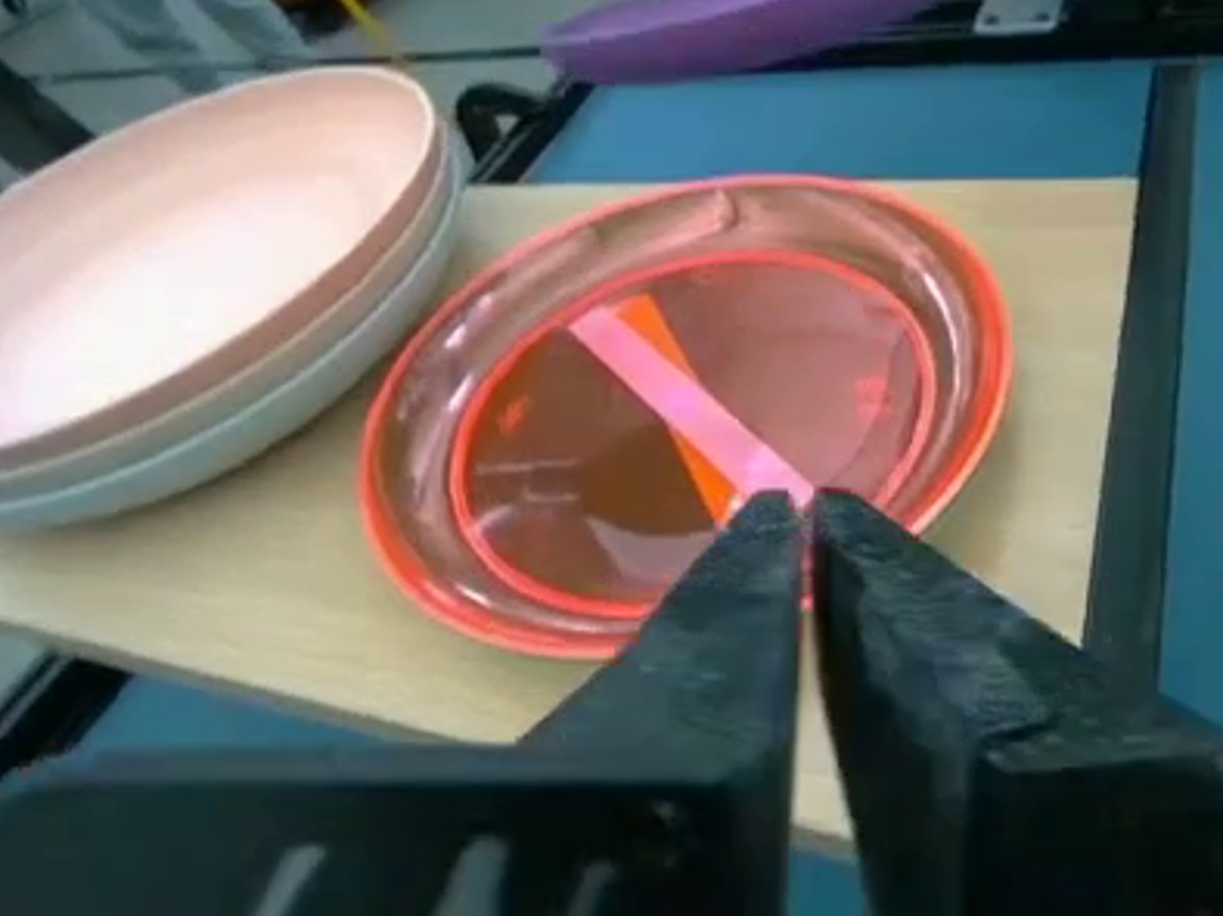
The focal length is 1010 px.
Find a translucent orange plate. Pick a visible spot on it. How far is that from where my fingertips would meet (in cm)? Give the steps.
Where the fingertips would meet: at (815, 544), depth: about 11.0 cm
Translucent orange plate: at (737, 340), depth: about 25.8 cm
Forward = object depth - fingertip depth = 25.8 - 11.0 = 14.8 cm
Right of the fingertips: about -0.6 cm
Down from the fingertips: about -2.6 cm
Distance = sqrt(forward^2 + right^2 + down^2) = sqrt(14.8^2 + (-0.6)^2 + (-2.6)^2) = 15.0 cm
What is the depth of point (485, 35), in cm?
316.4
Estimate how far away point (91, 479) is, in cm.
24.1
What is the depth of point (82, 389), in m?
0.31
